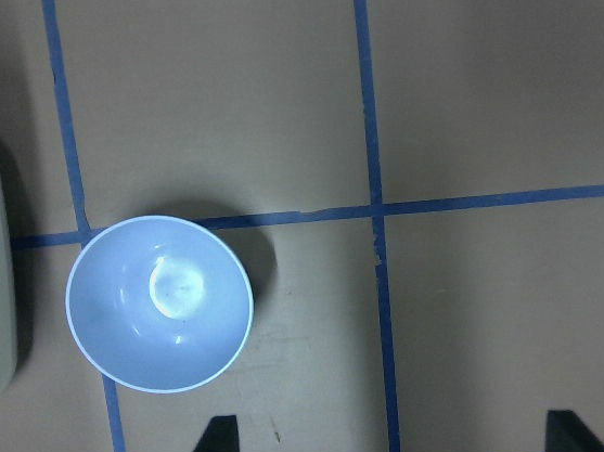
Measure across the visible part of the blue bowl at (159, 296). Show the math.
Real span ≈ 13.8 cm
Edges: (75, 262), (242, 346)
Span in the image = √((242 − 75)² + (346 − 262)²) = 187 px
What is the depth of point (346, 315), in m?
0.434
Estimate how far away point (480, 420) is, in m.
0.452
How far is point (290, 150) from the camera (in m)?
0.411
